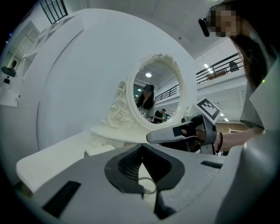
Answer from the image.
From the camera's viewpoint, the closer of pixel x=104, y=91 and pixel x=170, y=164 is pixel x=170, y=164.
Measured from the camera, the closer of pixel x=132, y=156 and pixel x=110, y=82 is pixel x=132, y=156.
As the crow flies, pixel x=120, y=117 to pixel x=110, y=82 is 25.8 cm.
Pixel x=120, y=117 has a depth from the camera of 39.5 cm.
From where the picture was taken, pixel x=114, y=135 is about 29.7 cm away.
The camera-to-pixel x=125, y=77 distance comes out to 43.2 cm.
